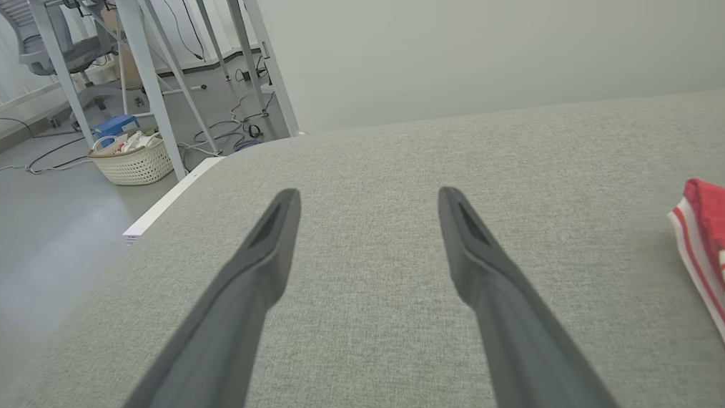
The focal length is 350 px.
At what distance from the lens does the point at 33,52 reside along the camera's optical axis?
2.11 m

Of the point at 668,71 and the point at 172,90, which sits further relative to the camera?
the point at 172,90

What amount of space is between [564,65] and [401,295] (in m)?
0.58

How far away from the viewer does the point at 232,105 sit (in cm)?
207.1

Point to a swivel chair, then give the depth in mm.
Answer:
[35, 53], 2109 mm

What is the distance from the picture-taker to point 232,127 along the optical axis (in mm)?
1758

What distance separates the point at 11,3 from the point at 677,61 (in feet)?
10.36

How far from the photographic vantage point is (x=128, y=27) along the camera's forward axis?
3.146ft

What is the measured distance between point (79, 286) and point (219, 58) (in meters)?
2.10

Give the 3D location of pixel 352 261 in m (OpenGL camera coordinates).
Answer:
(-0.008, -0.046, -0.286)

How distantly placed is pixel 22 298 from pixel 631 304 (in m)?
1.64

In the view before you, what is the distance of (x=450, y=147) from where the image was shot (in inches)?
15.44

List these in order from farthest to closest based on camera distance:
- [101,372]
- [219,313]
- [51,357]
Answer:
[51,357]
[101,372]
[219,313]

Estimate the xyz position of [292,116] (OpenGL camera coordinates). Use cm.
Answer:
(-16.9, 21.2, -82.2)

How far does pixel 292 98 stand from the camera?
0.79m

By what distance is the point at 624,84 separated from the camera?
60.0cm

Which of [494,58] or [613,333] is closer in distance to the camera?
[613,333]

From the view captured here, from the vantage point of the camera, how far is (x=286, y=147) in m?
0.50
